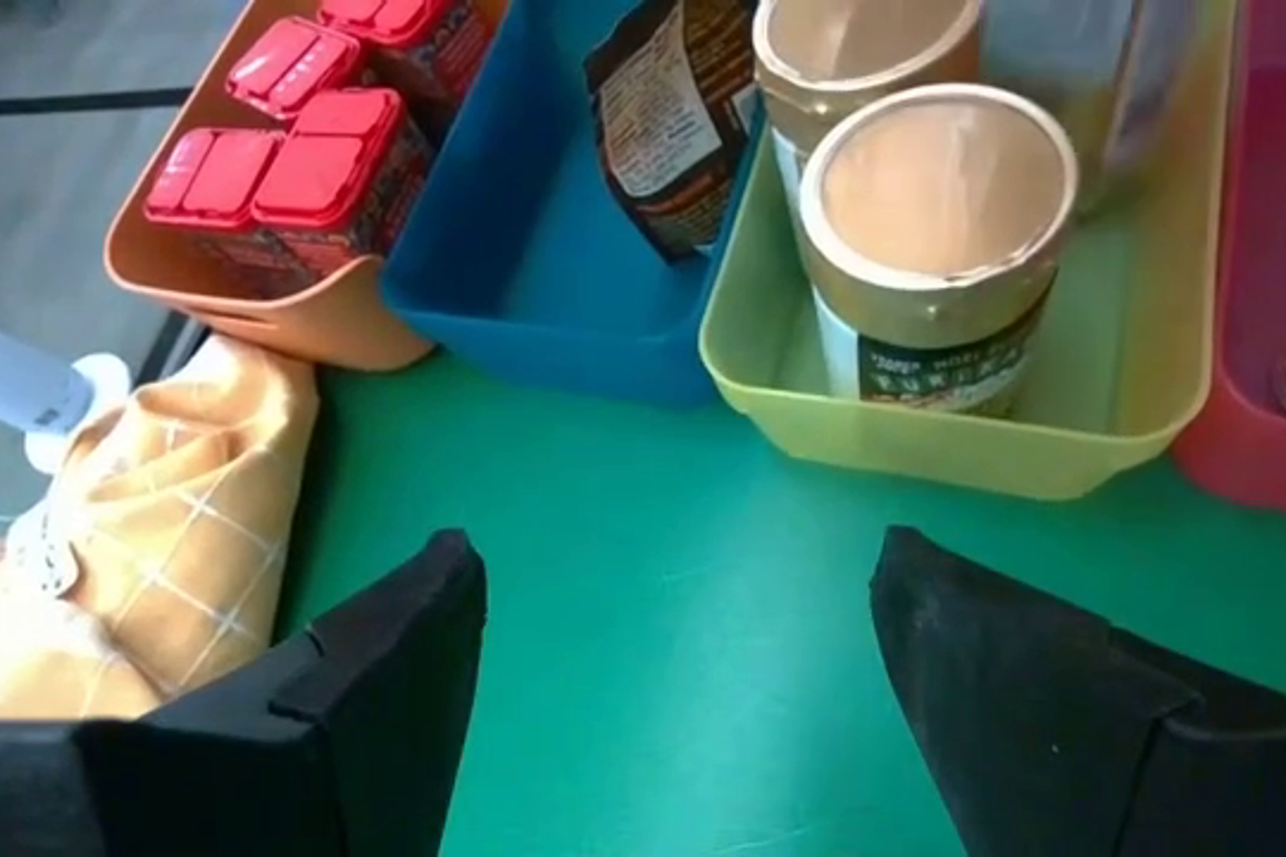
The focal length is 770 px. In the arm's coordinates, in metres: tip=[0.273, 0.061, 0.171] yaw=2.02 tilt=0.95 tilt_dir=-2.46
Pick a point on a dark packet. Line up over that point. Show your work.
Dark packet: at (670, 67)
Where the gripper would land: (802, 756)
Gap right in the image ≈ -0.003 m
Gap up in the image ≈ 0.192 m
Image right, in the arm's axes = (cos(yaw), sin(yaw)) = (cos(2.02), sin(2.02)) = (-0.434, 0.901)
Image up, in the arm's axes = (-sin(yaw), cos(yaw)) = (-0.901, -0.434)
Move = gap right × image right + gap up × image up = -0.003 × (-0.434, 0.901) + 0.192 × (-0.901, -0.434) = (-0.172, -0.086) m
Goal = tip + move = (0.273, 0.061) + (-0.172, -0.086) = (0.101, -0.025) m
Length of the move = √((-0.172)² + (-0.086)²) = 0.192 m
Lined up before the move (within 0.02 m)? 0.192 ≥ 0.02, so no
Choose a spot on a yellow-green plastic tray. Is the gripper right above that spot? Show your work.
Yellow-green plastic tray: at (1118, 379)
Where the gripper would land: (802, 756)
Gap right in the image ≈ 0.117 m
Gap up in the image ≈ 0.105 m
Image right, in the arm's axes = (cos(yaw), sin(yaw)) = (cos(2.02), sin(2.02)) = (-0.434, 0.901)
Image up, in the arm's axes = (-sin(yaw), cos(yaw)) = (-0.901, -0.434)
Move = gap right × image right + gap up × image up = 0.117 × (-0.434, 0.901) + 0.105 × (-0.901, -0.434) = (-0.145, 0.060) m
Goal = tip + move = (0.273, 0.061) + (-0.145, 0.060) = (0.128, 0.121) m
Length of the move = √((-0.145)² + 0.060²) = 0.157 m
Lined up (within 0.02 m)? 0.157 ≥ 0.02, so no
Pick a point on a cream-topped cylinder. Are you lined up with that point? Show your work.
Cream-topped cylinder: at (939, 189)
Where the gripper would land: (802, 756)
Gap right in the image ≈ 0.058 m
Gap up in the image ≈ 0.097 m
Image right, in the arm's axes = (cos(yaw), sin(yaw)) = (cos(2.02), sin(2.02)) = (-0.434, 0.901)
Image up, in the arm's axes = (-sin(yaw), cos(yaw)) = (-0.901, -0.434)
Move = gap right × image right + gap up × image up = 0.058 × (-0.434, 0.901) + 0.097 × (-0.901, -0.434) = (-0.113, 0.010) m
Goal = tip + move = (0.273, 0.061) + (-0.113, 0.010) = (0.160, 0.071) m
Length of the move = √((-0.113)² + 0.010²) = 0.113 m
Lined up (within 0.02 m)? 0.113 ≥ 0.02, so no
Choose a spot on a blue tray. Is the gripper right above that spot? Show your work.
Blue tray: at (532, 282)
Where the gripper would land: (802, 756)
Gap right in the image ≈ -0.089 m
Gap up in the image ≈ 0.202 m
Image right, in the arm's axes = (cos(yaw), sin(yaw)) = (cos(2.02), sin(2.02)) = (-0.434, 0.901)
Image up, in the arm's axes = (-sin(yaw), cos(yaw)) = (-0.901, -0.434)
Move = gap right × image right + gap up × image up = -0.089 × (-0.434, 0.901) + 0.202 × (-0.901, -0.434) = (-0.143, -0.168) m
Goal = tip + move = (0.273, 0.061) + (-0.143, -0.168) = (0.130, -0.107) m
Length of the move = √((-0.143)² + (-0.168)²) = 0.221 m
Lined up (within 0.02 m)? 0.221 ≥ 0.02, so no
